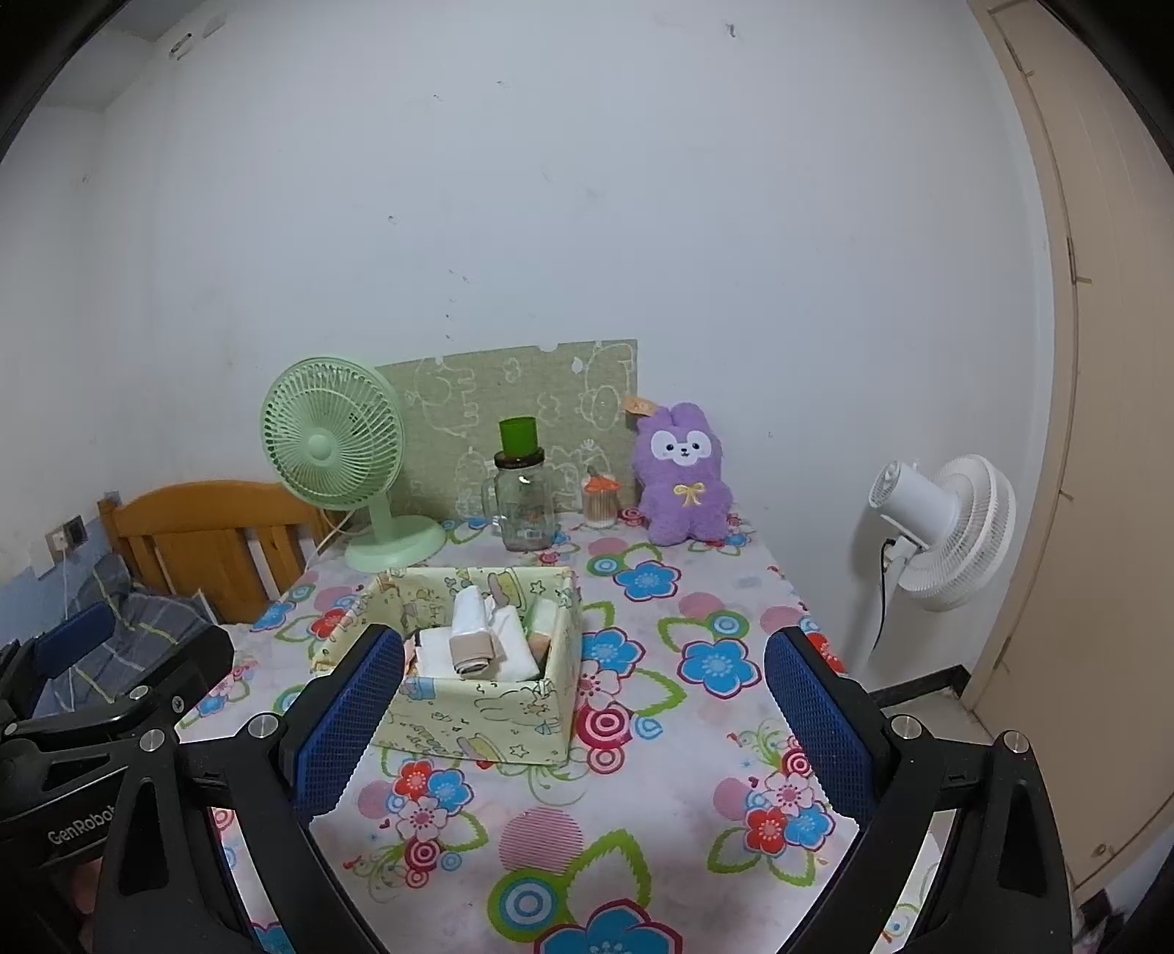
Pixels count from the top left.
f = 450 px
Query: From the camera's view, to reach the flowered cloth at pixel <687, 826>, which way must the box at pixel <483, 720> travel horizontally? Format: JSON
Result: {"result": "right"}
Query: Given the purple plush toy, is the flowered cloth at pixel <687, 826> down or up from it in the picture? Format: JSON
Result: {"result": "down"}
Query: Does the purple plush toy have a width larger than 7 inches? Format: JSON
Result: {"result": false}
